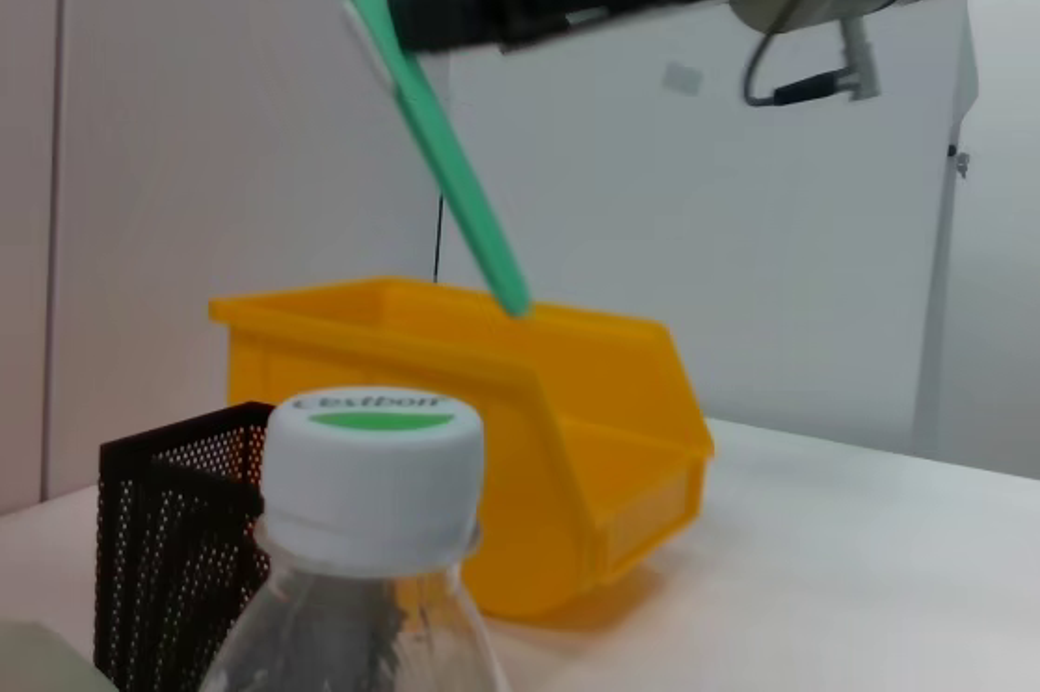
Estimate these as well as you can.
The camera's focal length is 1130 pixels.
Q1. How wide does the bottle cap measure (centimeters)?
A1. 3.1

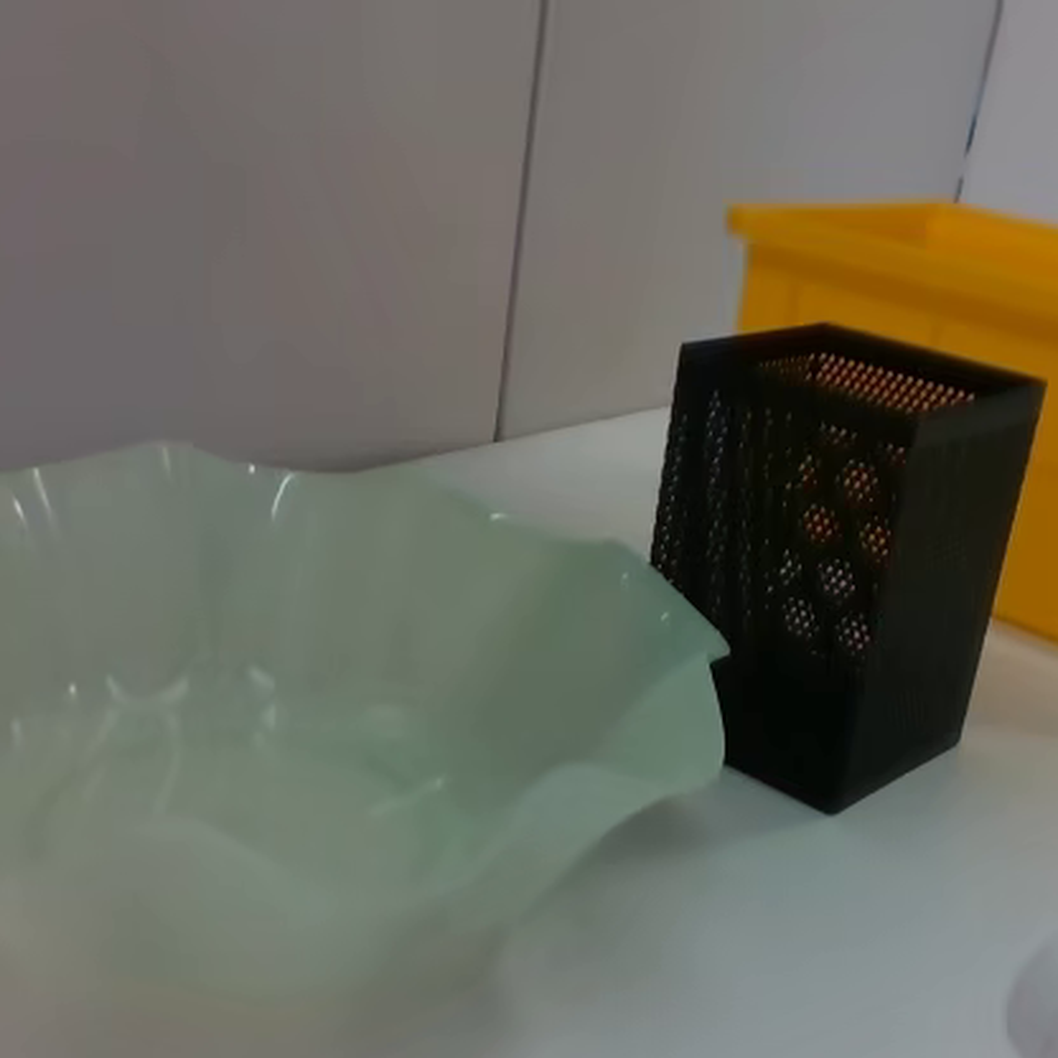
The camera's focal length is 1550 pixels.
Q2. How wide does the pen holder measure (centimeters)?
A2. 9.6

